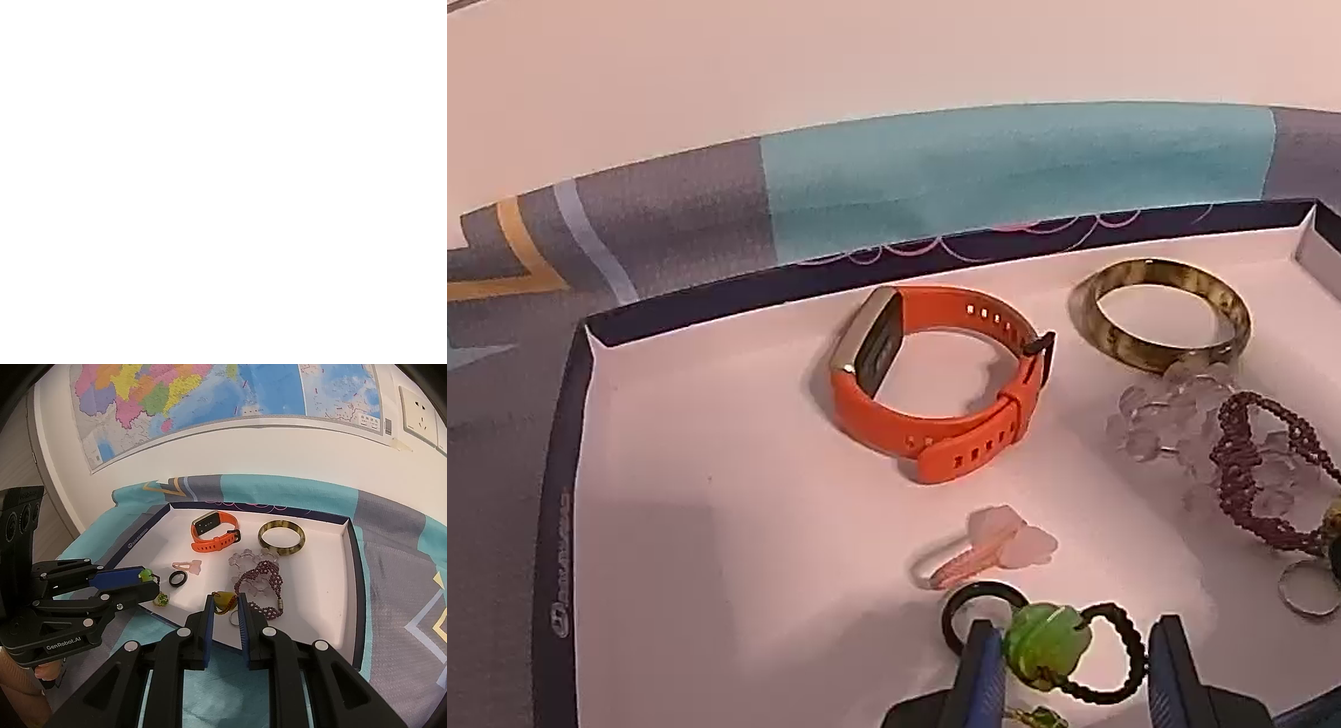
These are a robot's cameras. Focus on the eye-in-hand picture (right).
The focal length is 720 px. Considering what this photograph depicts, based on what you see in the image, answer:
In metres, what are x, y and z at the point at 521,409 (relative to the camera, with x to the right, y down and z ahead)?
(-0.141, 0.012, 0.243)

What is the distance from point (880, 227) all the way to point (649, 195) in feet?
0.342

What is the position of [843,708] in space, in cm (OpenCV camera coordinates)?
(-1.5, 7.7, 15.1)

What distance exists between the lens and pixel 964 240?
251mm

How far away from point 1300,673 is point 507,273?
33.5cm

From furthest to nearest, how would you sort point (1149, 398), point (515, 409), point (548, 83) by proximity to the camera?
point (548, 83) > point (515, 409) > point (1149, 398)

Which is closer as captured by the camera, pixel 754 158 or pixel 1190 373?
pixel 1190 373

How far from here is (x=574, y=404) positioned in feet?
0.682

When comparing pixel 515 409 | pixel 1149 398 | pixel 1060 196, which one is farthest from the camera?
pixel 1060 196

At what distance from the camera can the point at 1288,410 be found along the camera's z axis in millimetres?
194

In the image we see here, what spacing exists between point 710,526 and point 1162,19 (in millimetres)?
294

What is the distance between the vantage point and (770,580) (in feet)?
0.590

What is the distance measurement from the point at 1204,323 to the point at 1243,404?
60 millimetres

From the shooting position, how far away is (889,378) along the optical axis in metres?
0.237

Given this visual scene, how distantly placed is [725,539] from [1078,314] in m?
0.146

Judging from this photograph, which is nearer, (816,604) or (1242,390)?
(816,604)

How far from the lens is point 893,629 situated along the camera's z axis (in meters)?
0.166

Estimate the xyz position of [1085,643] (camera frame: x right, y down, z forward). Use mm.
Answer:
(32, 48, 113)

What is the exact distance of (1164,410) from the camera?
0.692ft

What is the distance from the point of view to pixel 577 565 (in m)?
0.171

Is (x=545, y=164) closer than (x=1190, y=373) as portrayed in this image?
No

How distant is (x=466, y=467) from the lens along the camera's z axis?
0.733 ft

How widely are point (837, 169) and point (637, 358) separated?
4.66 inches
